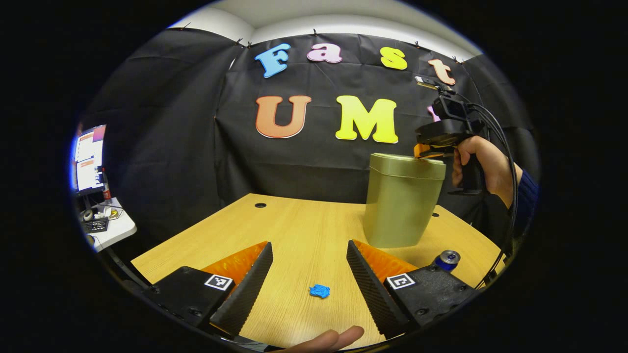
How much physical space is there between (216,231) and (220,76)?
3.270 feet

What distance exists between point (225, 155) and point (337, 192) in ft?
2.109

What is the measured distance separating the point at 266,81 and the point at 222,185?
725 mm

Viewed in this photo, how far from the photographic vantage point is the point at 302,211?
0.608 metres

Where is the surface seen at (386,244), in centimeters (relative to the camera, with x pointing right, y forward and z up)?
(20.5, 36.4, -19.7)

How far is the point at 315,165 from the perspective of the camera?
75.9cm

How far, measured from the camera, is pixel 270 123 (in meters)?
0.736

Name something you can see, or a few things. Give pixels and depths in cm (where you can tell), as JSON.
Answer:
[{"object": "crumpled paper", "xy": [319, 290], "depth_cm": 22.2}, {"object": "pop can", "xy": [446, 260]}, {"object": "garbage bin", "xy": [400, 205], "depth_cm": 33.0}]

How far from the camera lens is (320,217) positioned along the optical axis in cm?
55.9

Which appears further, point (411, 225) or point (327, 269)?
point (411, 225)

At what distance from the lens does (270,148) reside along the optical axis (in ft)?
2.460

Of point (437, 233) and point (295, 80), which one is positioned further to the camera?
point (295, 80)

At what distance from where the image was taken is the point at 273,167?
76.3 centimetres

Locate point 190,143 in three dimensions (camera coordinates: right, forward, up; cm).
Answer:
(-62.8, 61.1, 22.2)

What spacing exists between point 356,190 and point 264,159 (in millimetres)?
497

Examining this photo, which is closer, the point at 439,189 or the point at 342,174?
the point at 439,189

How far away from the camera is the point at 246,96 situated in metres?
0.713

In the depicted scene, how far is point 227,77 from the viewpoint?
0.685m
